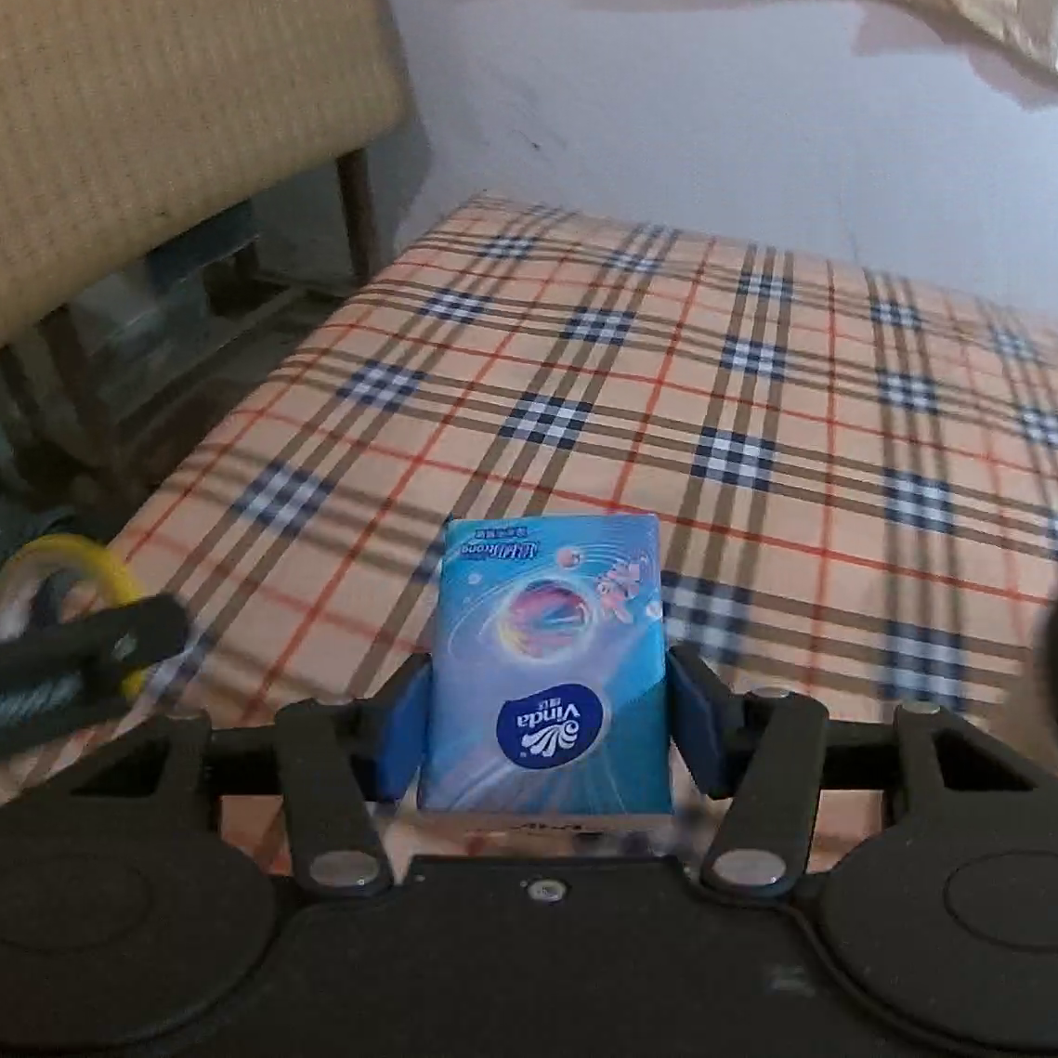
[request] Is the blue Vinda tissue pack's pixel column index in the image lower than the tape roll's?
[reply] no
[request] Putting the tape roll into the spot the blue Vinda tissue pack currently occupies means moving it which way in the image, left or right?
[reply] right
